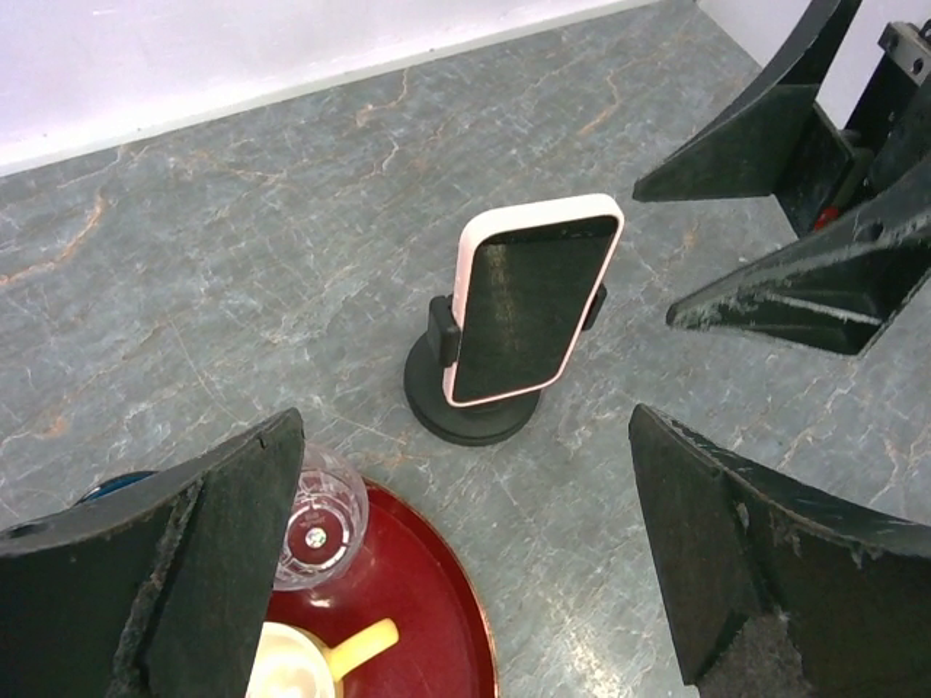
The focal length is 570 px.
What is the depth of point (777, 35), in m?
0.72
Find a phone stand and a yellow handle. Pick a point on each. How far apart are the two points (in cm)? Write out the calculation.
Phone stand: pixel (483, 425), depth ~ 44.4 cm
Yellow handle: pixel (380, 636), depth ~ 30.0 cm
Difference across the image ~ 10.9 cm
Depth difference = 44.4 - 30.0 = 14.4 cm
Straight-line distance = sqrt(difference across the image**2 + depth difference**2) = sqrt(10.9**2 + 14.4**2) = 18.1 cm
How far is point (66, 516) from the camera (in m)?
0.08
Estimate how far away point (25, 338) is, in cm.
45.2
